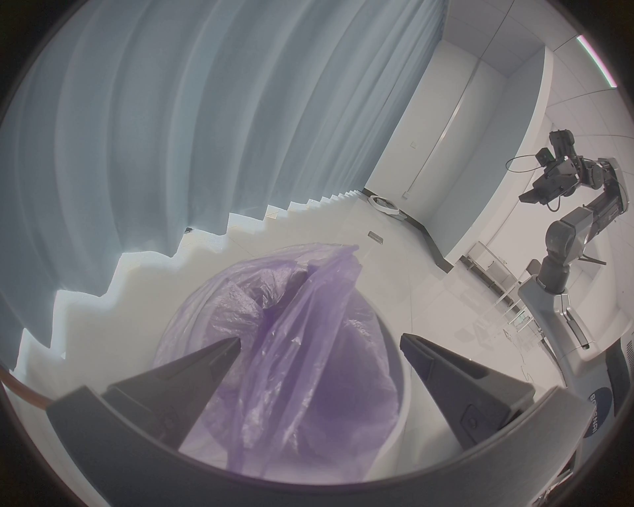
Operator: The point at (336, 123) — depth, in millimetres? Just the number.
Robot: 720
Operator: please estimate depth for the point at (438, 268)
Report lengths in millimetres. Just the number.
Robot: 1261
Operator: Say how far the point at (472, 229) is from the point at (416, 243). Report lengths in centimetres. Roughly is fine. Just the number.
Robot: 54
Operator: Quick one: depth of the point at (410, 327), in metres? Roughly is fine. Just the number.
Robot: 0.59
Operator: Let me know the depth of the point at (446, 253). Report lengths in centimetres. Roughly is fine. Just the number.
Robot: 126
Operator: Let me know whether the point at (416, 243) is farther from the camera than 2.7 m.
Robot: no
